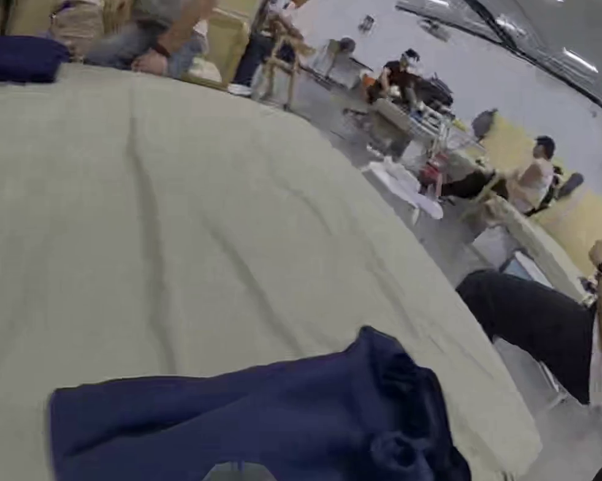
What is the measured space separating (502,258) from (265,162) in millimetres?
2702

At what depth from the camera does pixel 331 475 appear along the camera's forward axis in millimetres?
216

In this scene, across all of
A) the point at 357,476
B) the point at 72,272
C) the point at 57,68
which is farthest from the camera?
the point at 57,68

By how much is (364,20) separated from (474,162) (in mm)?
4875

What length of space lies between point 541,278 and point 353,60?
6.42 metres

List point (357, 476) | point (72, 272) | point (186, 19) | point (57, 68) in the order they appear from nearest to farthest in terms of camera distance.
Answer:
1. point (357, 476)
2. point (72, 272)
3. point (57, 68)
4. point (186, 19)

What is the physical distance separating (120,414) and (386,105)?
458.1 centimetres

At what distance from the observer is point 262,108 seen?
41.36 inches

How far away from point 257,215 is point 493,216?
2866 millimetres

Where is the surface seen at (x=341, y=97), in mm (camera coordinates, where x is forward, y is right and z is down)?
(6014, 772, -2567)

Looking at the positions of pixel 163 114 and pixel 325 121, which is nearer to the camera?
pixel 163 114

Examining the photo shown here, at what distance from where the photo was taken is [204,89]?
97.2cm

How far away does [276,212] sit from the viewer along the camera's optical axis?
0.53 metres

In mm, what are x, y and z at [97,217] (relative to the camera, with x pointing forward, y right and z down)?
(343, -221, -34)

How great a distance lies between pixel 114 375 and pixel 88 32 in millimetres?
1813

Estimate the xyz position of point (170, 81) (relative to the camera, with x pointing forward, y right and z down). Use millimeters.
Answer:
(917, -352, -482)

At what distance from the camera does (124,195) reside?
39.4 cm

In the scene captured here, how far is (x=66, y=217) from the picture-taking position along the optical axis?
32.0 cm

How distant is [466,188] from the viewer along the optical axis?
3.49 metres

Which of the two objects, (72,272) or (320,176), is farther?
(320,176)

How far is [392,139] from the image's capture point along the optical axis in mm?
4235

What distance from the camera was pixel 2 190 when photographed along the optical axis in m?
0.30

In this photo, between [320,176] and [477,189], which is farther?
[477,189]
